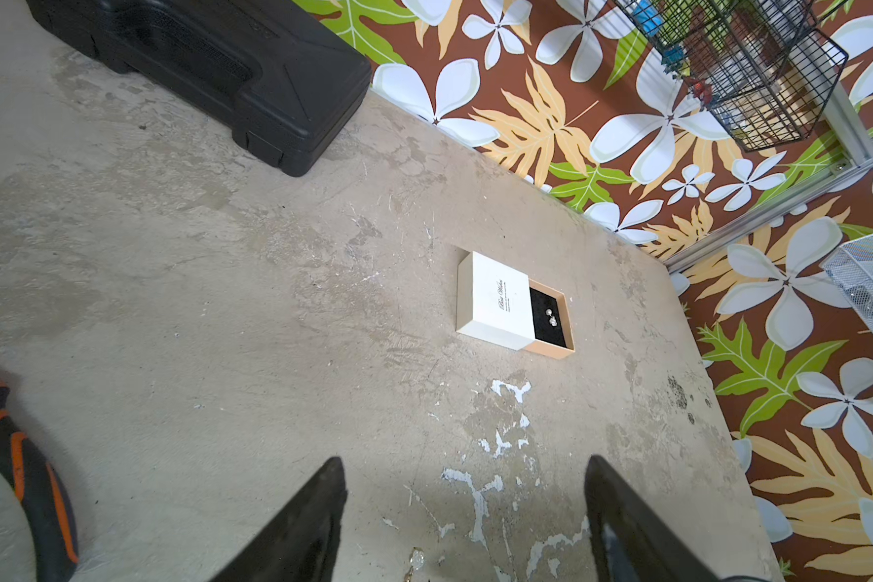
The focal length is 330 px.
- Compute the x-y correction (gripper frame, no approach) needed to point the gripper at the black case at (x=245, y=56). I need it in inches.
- Left 8.3 inches; up 5.1 inches
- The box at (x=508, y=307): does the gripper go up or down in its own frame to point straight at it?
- Down
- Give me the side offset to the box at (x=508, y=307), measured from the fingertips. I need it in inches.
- Right 1.8 inches
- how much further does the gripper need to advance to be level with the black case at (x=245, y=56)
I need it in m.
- Approximately 0.306 metres
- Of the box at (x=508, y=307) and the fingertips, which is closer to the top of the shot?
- The box at (x=508, y=307)
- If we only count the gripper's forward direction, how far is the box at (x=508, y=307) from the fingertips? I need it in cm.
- Approximately 28.5 centimetres
